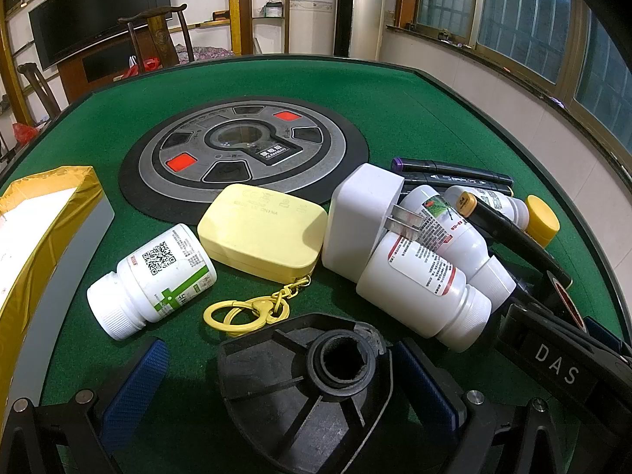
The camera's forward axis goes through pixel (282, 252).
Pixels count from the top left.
> Give me the signed offset of the white pill bottle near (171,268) from the camera along each of the axes x right, y down, z forward, in centimetres.
-4.9, 0.3, 11.4
